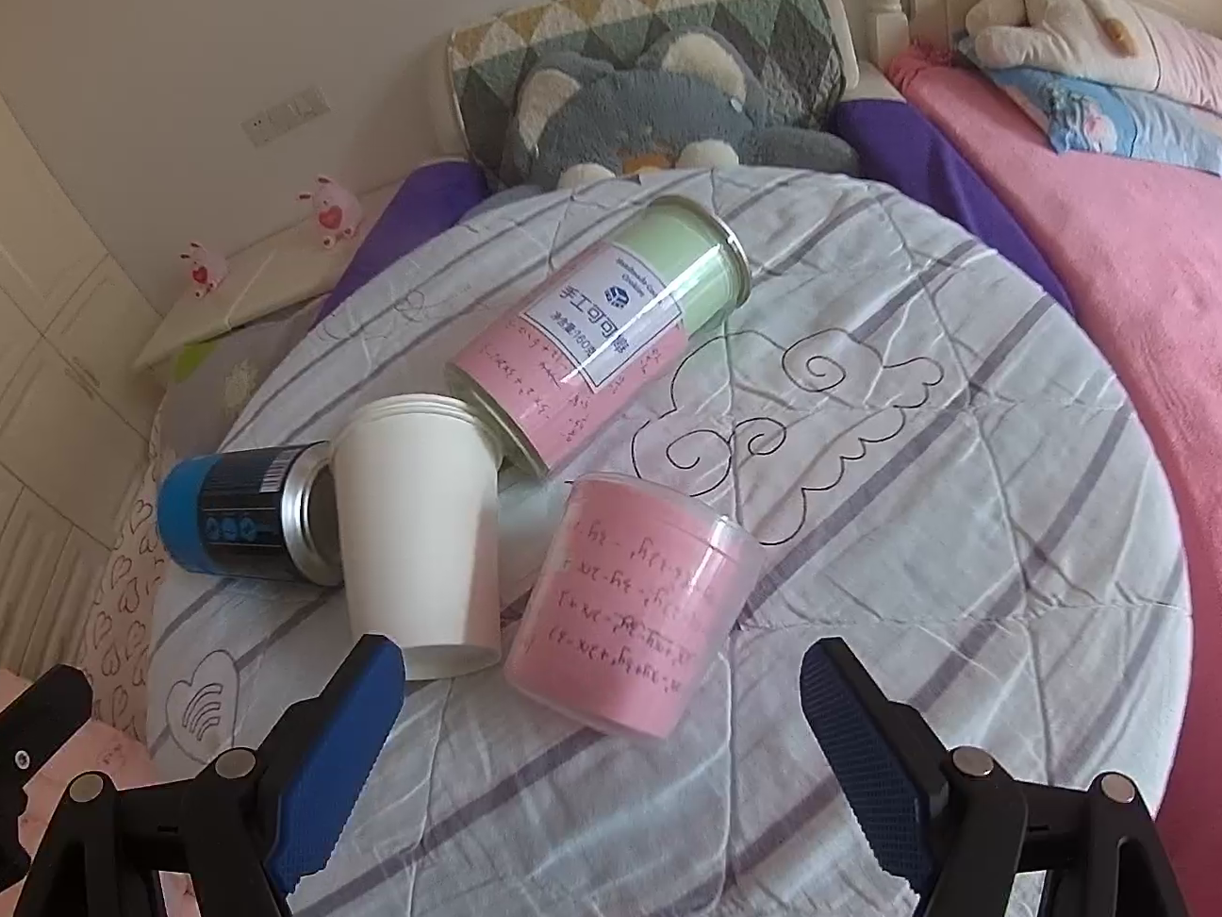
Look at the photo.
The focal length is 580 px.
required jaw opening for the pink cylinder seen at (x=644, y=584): 5.7 centimeters
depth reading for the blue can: 21.5 centimeters
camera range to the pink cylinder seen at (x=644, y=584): 15.6 centimeters
